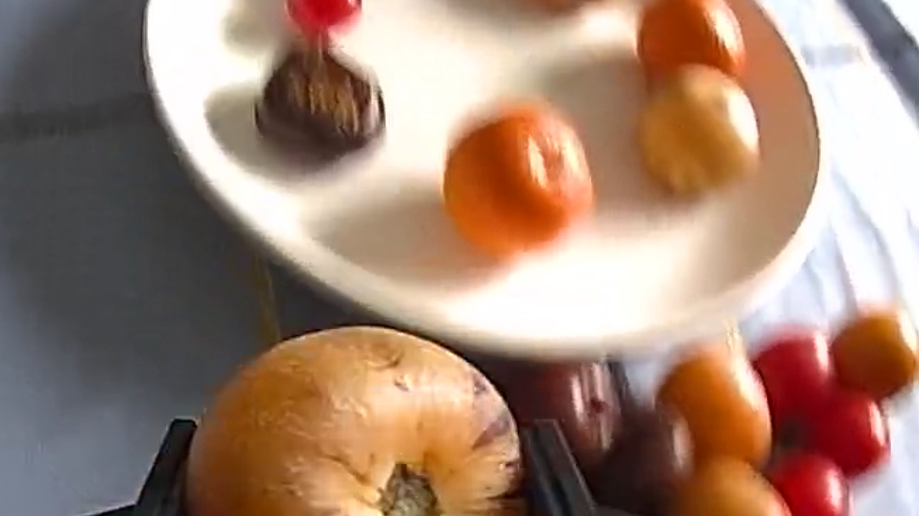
### For a two-finger grasp, how wide is the smooth orange tomato at pixel 517,177? I need it in cm. Answer in a sentence.
It's about 4.7 cm across.

### Between the small tan round fruit at pixel 697,121 and the smooth orange tomato at pixel 517,177, what's the distance? I need it in cm. Answer in a sentence.
The distance is about 8.2 cm.

### For this image, determine the depth of the white plate at pixel 455,44. I need it in cm. Tell me briefly.
About 33.7 cm from the camera.

